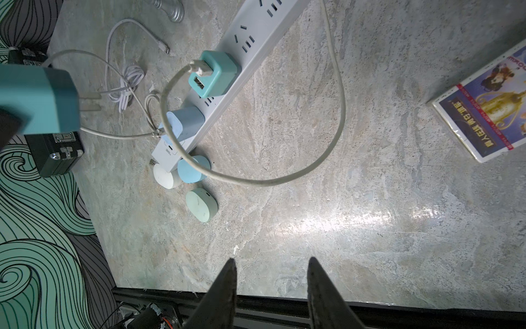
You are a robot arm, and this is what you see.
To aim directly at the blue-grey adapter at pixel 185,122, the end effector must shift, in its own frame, up.
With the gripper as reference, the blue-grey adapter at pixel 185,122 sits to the left.
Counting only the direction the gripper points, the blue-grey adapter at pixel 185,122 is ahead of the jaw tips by 0.18 m.
